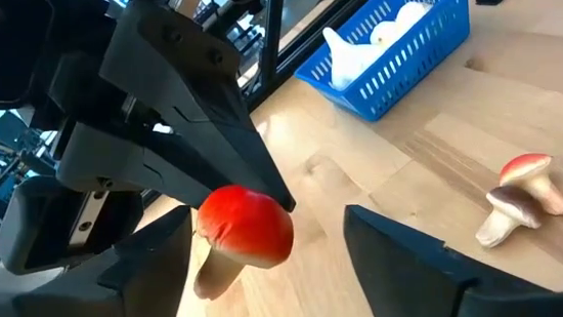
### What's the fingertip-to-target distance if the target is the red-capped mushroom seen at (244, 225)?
2.6 cm

